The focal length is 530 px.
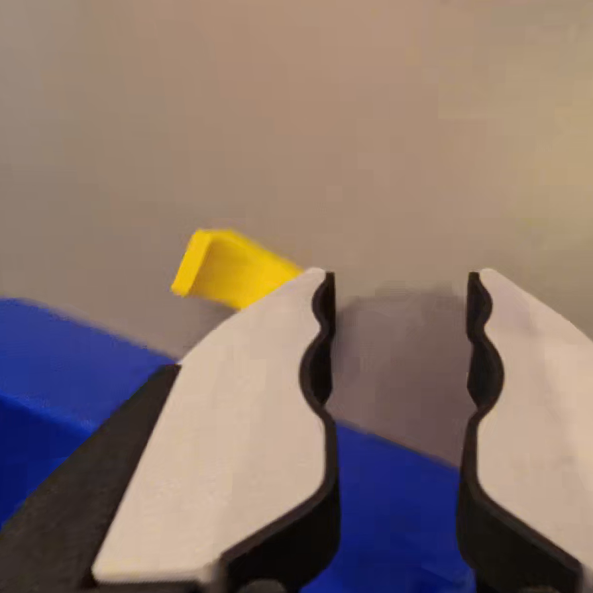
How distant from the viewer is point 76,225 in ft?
1.048

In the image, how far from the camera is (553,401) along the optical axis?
0.262 feet

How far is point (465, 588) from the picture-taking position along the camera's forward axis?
0.555 ft

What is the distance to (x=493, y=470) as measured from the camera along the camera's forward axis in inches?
2.77

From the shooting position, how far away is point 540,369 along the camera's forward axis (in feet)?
0.286

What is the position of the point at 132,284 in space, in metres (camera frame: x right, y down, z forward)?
(-0.081, -0.005, 0.310)

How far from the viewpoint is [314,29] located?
0.834ft

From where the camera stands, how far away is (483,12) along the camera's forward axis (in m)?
0.223

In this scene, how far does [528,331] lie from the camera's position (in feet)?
0.316

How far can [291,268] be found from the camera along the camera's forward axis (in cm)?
26.7
